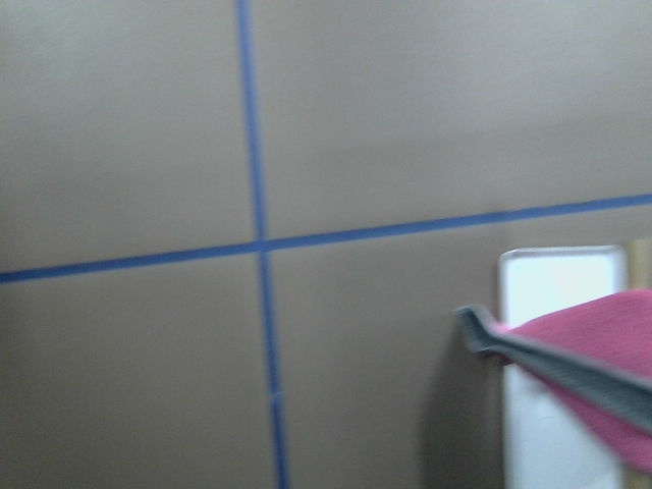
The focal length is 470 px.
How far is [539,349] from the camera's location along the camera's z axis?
0.39m

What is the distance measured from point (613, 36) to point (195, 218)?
1.338 feet

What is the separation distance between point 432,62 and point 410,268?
18.5 centimetres

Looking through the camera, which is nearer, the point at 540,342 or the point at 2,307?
the point at 540,342

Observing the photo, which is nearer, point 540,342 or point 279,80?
point 540,342

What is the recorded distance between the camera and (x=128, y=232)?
0.42 m

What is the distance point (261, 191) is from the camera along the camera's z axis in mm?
419

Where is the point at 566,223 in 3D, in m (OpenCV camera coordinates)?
(0.211, -0.021, 0.416)

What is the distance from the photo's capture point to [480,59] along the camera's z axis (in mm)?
423

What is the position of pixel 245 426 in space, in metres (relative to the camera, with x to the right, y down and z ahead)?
(-0.070, 0.155, 0.410)

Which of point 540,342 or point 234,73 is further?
point 234,73

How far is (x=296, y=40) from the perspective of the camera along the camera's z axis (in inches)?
16.71

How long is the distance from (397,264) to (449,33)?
8.36 inches

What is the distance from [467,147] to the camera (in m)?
0.42

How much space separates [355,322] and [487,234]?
0.14 meters

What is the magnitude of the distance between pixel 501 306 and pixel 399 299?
0.09 meters

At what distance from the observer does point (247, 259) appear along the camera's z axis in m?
0.42

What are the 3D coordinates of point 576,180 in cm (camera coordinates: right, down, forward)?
(22.0, -5.9, 41.8)

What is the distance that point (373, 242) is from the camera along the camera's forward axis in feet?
1.37

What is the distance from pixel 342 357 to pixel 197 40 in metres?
0.31

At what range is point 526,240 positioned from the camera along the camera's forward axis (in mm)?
416
